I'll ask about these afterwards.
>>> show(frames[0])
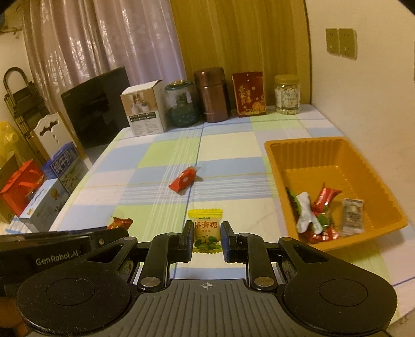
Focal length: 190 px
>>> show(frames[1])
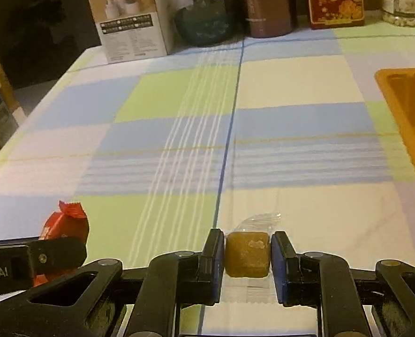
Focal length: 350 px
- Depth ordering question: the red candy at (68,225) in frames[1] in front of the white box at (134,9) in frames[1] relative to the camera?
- yes
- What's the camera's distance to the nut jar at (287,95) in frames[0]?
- I'd say 60.3 centimetres.
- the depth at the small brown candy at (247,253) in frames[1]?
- The depth is 12.8 centimetres.
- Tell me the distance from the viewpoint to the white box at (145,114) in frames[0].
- Close to 65.6 centimetres.
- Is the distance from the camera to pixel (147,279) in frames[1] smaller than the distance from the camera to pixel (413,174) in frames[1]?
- yes
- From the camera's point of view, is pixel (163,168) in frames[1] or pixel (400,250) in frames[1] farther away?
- That would be pixel (163,168) in frames[1].
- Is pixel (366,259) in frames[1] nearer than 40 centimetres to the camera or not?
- yes
